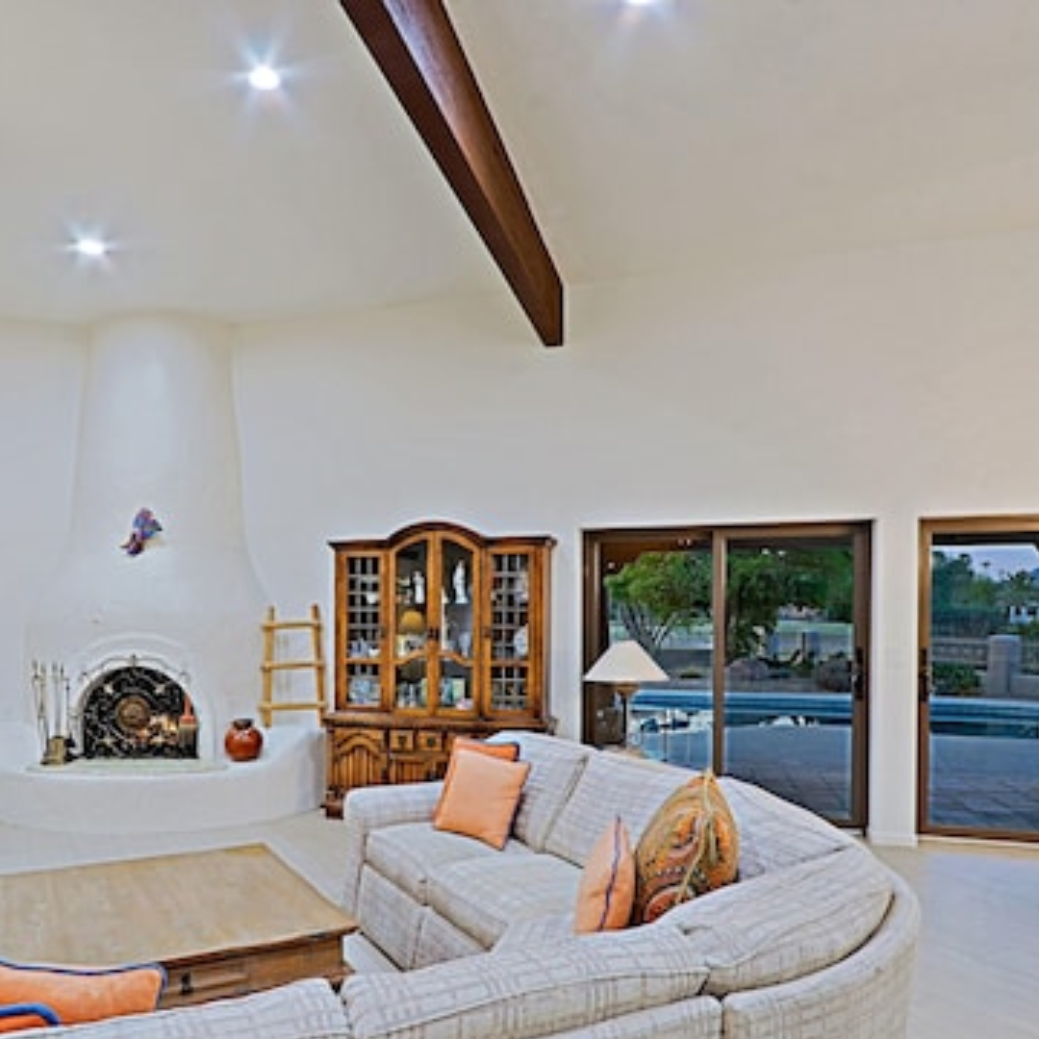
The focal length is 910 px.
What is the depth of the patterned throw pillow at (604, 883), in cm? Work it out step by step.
Endpoints: (615, 818), (602, 932)
True span ≈ 29.2 cm
Span in pixels = √((615 - 602)² + (932 - 818)²) = 115 px
Distance from the camera = focal length · true span / span in pixels = 910 · 29.2 / 115 = 231.1 cm
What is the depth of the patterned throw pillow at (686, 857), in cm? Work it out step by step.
Endpoints: (709, 772), (637, 923)
True span ≈ 42.4 cm
Span in pixels = √((709 - 637)² + (923 - 772)²) = 167 px
Distance from the camera = focal length · true span / span in pixels = 910 · 42.4 / 167 = 231.0 cm
